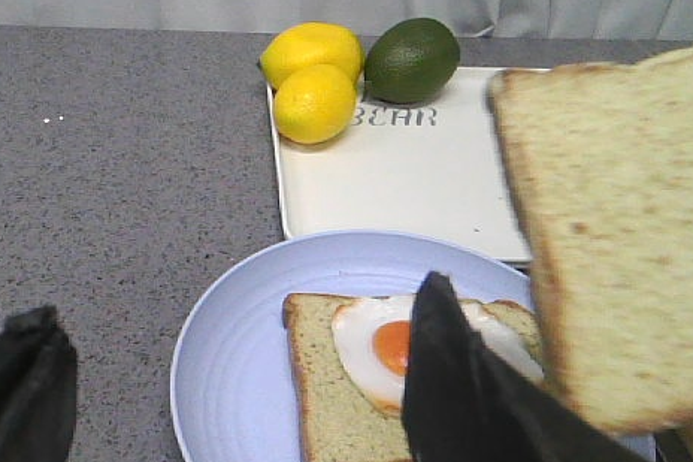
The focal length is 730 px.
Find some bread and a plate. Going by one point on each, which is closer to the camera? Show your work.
Bread: pixel (619, 151), depth ≈ 20.8 cm
Plate: pixel (230, 382), depth ≈ 37.5 cm
Depths: 20.8 < 37.5
Closer to the camera: bread
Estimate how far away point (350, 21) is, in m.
0.748
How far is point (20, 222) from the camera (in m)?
0.485
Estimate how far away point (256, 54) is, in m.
0.702
